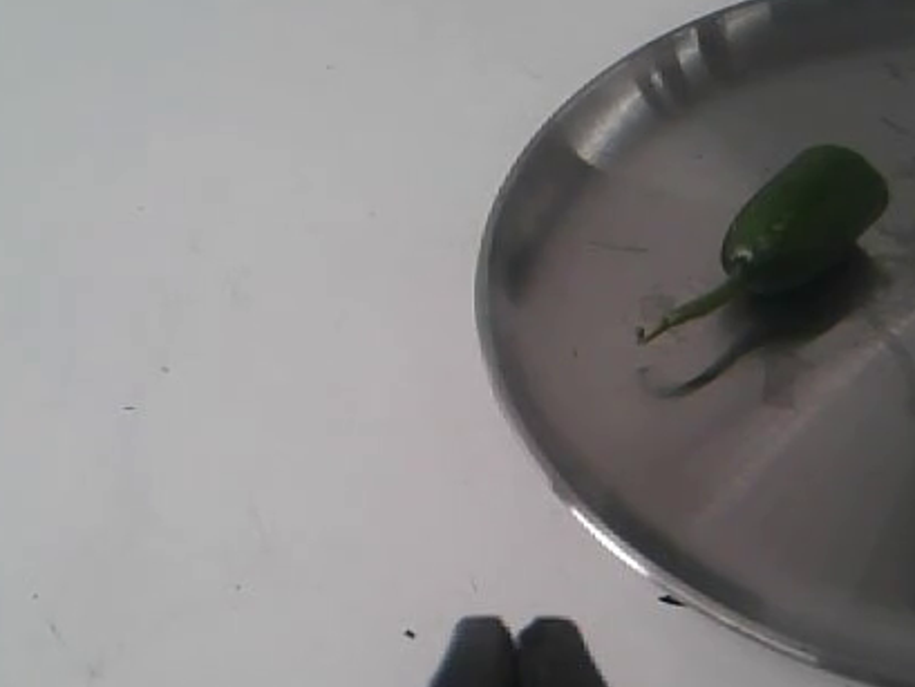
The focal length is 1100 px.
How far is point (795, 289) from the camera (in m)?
0.30
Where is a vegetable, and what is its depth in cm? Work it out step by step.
Position in the image: (806, 218)
Opposite edges: (729, 227), (792, 290)
Apparent size = √((792 - 729)² + (290 - 227)²) = 89 px
Actual size ≈ 2.4 cm
Depth = focal length · actual size / apparent size = 1100 · 2.4 / 89 = 29.7 cm
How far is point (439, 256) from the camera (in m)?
0.33
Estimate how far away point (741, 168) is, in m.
0.33
